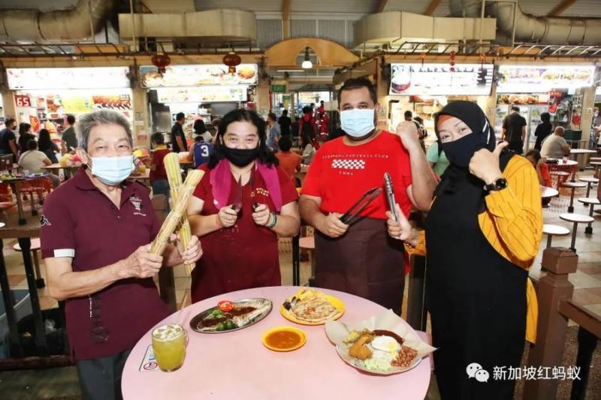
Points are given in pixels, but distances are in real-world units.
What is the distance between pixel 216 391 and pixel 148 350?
1.25ft

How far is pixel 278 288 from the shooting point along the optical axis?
6.50 ft

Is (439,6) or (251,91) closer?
(251,91)

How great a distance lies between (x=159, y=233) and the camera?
1.41 meters

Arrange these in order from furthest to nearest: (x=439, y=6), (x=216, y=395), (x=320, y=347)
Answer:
1. (x=439, y=6)
2. (x=320, y=347)
3. (x=216, y=395)

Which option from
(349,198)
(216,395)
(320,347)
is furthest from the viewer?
(349,198)

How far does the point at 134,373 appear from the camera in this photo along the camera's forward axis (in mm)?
1350

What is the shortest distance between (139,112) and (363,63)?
6.03 meters

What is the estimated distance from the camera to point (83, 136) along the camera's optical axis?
1669mm

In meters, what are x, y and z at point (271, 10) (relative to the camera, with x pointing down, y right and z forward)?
(-5.80, -0.89, 11.82)

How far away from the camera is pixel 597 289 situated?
172 inches

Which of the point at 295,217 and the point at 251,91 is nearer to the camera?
the point at 295,217

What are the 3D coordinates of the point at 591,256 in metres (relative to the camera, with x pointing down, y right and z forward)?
(0.79, 4.08, 5.40)

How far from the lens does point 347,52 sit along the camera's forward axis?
11.0m

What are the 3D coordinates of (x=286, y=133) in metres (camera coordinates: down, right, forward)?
(-1.87, -0.39, 10.78)

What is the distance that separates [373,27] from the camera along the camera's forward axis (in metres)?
10.1

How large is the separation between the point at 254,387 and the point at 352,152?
1.35m

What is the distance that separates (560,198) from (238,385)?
9818 mm

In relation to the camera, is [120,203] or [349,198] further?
[349,198]

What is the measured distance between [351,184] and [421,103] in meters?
9.54

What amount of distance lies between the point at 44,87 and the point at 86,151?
9446mm

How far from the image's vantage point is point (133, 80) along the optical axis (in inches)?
362

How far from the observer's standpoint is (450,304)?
1759 millimetres
